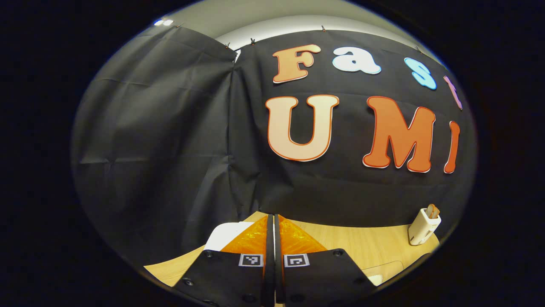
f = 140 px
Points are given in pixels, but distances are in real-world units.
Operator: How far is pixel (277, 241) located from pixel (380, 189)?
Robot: Close to 55.4cm.
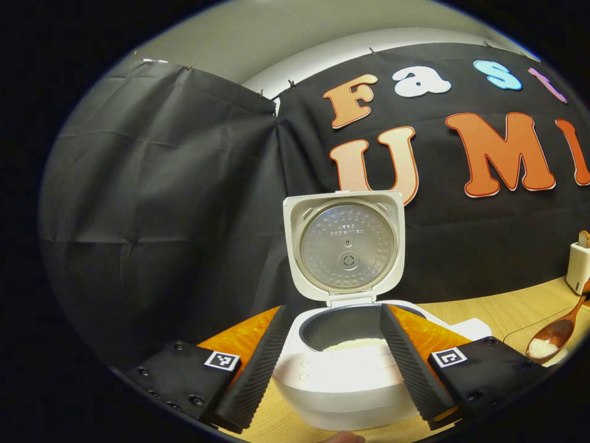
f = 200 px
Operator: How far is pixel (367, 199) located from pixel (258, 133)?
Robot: Close to 79.2cm.
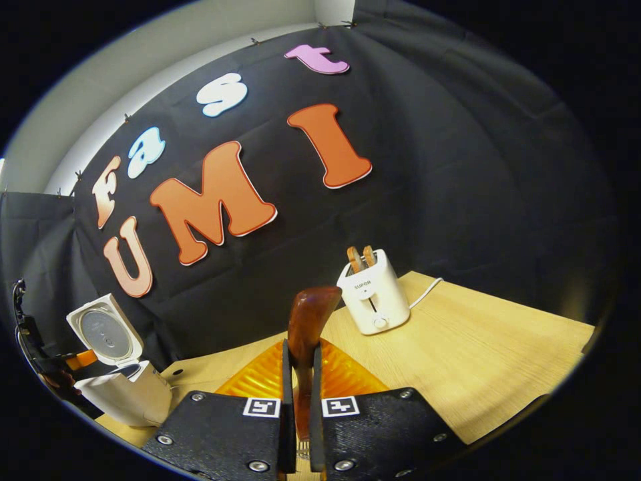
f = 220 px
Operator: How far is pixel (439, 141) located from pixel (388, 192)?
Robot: Close to 26.4cm.
